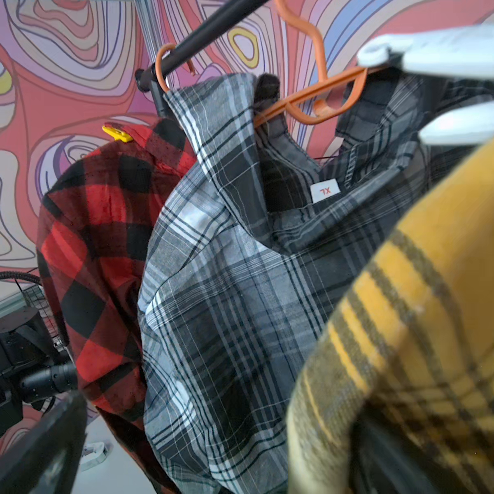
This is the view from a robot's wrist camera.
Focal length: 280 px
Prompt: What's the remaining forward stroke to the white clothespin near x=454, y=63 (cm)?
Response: Something like 6.5 centimetres.

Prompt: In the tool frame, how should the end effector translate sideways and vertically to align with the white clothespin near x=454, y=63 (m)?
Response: Shift 0.093 metres to the right and 0.099 metres up.

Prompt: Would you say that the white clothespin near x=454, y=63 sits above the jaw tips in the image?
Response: Yes.

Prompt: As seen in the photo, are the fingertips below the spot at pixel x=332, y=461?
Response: No.

